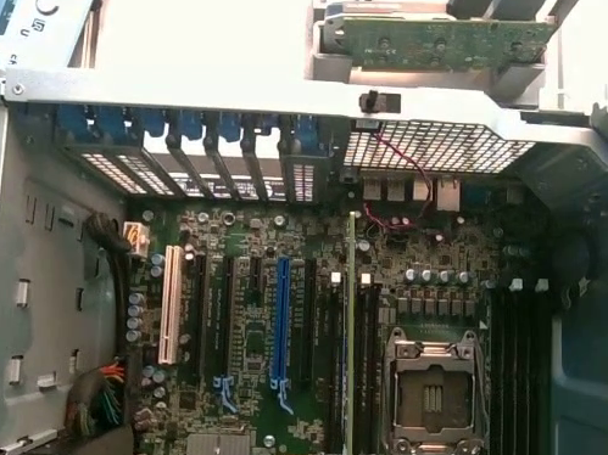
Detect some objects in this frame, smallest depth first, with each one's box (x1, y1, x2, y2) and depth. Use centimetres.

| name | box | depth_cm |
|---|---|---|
| metal panel | [345, 122, 534, 174] | 30.0 |
| green circuit board | [342, 17, 557, 71] | 35.0 |

